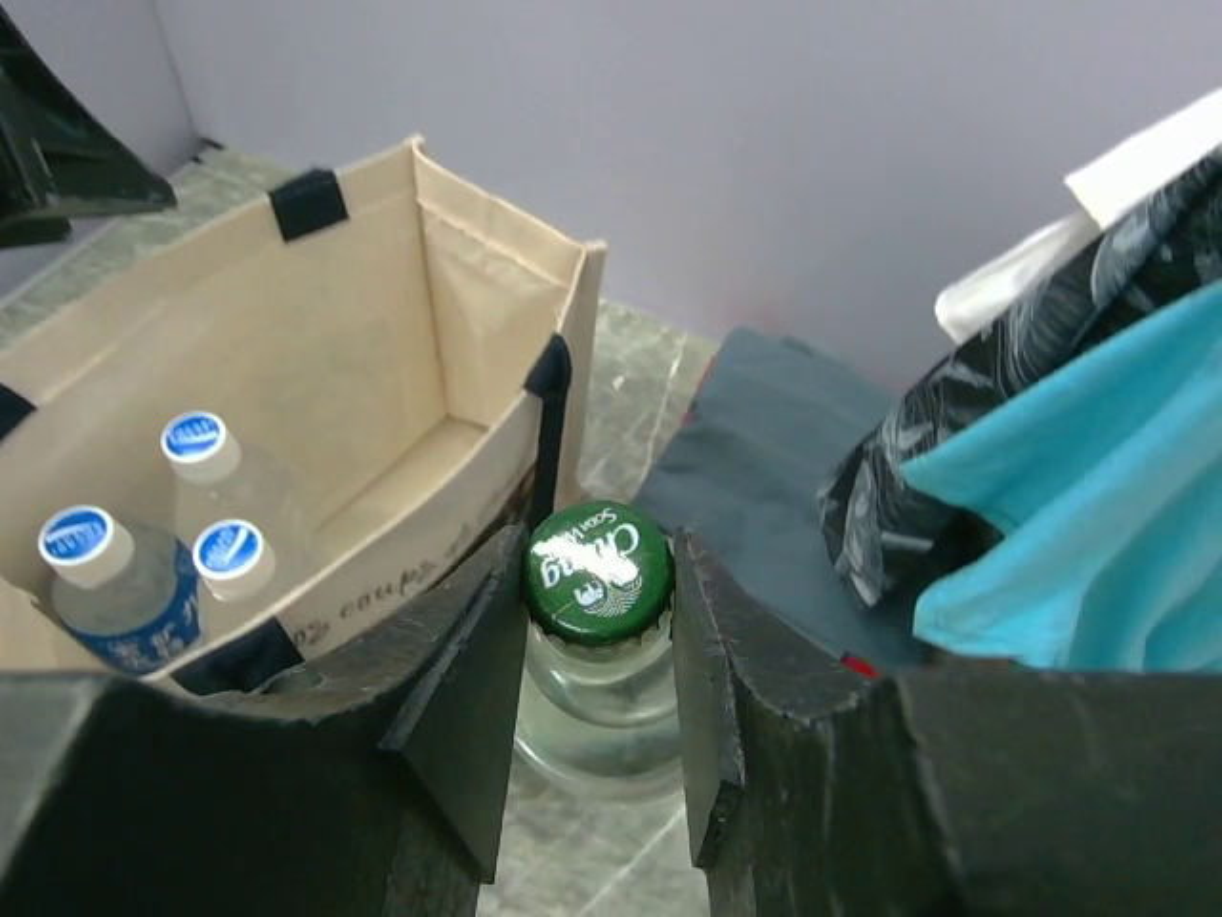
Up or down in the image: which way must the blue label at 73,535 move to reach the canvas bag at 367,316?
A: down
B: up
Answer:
B
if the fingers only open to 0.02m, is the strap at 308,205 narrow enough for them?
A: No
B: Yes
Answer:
A
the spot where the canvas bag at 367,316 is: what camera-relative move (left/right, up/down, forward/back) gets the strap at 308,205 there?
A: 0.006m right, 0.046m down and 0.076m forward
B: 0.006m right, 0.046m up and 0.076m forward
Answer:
A
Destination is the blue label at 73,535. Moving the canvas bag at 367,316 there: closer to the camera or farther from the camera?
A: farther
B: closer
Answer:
B
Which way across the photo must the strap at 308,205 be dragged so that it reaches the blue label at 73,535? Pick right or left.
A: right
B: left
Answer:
B
